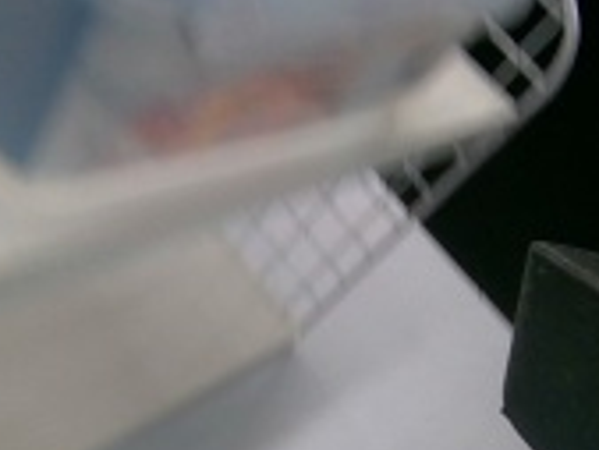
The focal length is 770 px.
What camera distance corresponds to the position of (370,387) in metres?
0.510

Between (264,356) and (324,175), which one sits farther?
(264,356)

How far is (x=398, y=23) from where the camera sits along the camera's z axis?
225 millimetres

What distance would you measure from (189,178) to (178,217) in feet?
0.039

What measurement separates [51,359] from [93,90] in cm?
24.2

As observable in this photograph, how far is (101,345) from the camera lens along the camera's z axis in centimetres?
38.8

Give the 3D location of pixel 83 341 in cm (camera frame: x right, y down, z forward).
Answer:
(-11.1, 6.0, 38.2)

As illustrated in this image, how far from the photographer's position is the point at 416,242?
0.663 meters

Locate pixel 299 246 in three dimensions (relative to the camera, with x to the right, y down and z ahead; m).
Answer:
(-0.002, 0.016, 0.565)

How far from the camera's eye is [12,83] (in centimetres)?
15.5

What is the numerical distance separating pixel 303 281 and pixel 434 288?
5.48 inches

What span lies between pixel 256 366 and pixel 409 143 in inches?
8.57

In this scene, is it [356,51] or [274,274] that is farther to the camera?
[274,274]

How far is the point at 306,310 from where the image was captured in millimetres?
525

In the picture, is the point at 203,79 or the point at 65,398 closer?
the point at 203,79

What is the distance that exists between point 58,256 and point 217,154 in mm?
61

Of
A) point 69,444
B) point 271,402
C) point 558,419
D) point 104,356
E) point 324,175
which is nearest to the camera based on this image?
point 558,419

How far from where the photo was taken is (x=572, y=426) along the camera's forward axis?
0.098 metres

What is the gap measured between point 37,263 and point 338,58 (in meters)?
0.102

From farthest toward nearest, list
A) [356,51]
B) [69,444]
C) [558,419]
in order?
1. [69,444]
2. [356,51]
3. [558,419]

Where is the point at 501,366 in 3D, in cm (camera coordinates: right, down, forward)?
(15.3, 11.0, 61.3)

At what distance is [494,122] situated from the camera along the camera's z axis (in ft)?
1.116

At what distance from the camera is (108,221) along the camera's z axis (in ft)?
0.592
